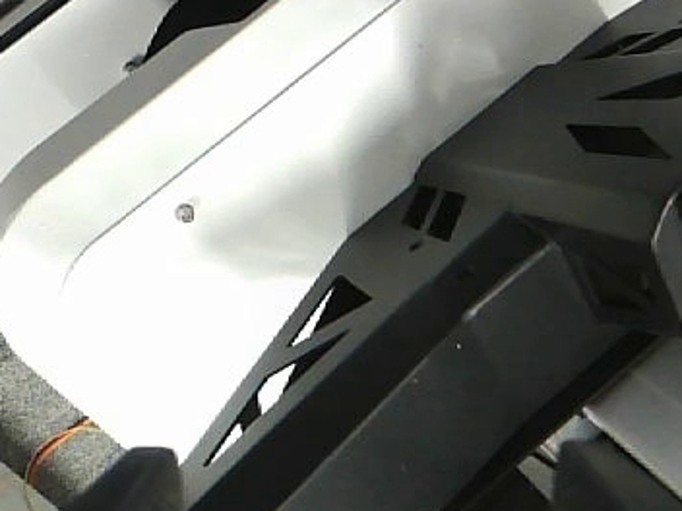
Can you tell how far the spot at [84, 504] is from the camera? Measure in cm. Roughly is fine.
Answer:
10 cm
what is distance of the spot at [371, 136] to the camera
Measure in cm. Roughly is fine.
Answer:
45 cm
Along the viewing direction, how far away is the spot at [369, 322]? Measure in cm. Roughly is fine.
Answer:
37 cm
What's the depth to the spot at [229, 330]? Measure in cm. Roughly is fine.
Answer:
46 cm
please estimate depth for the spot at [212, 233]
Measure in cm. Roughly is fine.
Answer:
43 cm
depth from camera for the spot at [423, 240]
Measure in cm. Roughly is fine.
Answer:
40 cm
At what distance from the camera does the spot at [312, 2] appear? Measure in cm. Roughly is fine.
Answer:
42 cm
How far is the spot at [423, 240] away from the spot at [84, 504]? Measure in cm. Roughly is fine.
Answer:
31 cm
